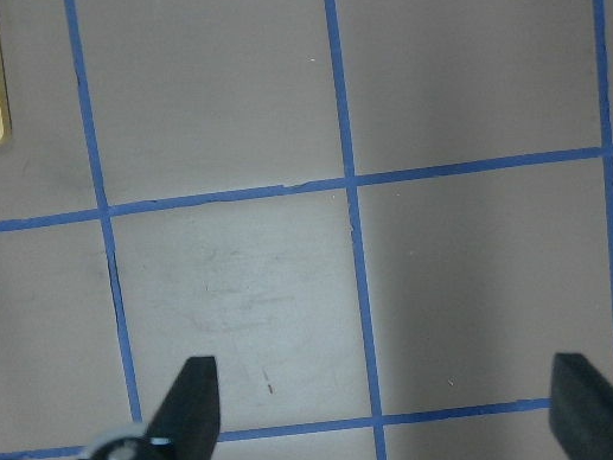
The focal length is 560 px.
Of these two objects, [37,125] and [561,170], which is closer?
[561,170]

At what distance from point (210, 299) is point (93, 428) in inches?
7.25

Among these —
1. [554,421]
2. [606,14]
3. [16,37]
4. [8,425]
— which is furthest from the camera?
[8,425]

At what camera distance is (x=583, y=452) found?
0.392 feet

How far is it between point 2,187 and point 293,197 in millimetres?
284

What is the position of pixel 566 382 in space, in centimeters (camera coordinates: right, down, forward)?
(6.3, 3.7, 13.0)

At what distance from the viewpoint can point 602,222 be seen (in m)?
0.507

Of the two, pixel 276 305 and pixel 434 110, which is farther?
pixel 276 305

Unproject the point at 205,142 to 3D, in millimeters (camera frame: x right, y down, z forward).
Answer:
(-95, -83, 536)

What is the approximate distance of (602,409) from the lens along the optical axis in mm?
110

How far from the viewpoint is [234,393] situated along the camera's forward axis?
56.1cm

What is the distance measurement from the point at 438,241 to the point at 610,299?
0.175 m

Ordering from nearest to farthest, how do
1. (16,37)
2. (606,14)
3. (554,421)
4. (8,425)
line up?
1. (554,421)
2. (606,14)
3. (16,37)
4. (8,425)

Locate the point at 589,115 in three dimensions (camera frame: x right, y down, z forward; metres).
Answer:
(0.263, -0.106, 0.498)

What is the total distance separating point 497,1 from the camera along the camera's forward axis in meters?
0.495

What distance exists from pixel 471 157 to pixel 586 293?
0.173 meters

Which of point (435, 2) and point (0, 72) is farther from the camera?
point (0, 72)

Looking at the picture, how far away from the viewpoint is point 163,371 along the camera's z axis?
566 millimetres

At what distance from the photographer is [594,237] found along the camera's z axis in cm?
50.9

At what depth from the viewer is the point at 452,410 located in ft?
1.776

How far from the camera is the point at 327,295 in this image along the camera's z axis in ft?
1.775

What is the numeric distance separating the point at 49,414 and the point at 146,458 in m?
0.555

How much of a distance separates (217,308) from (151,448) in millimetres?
453
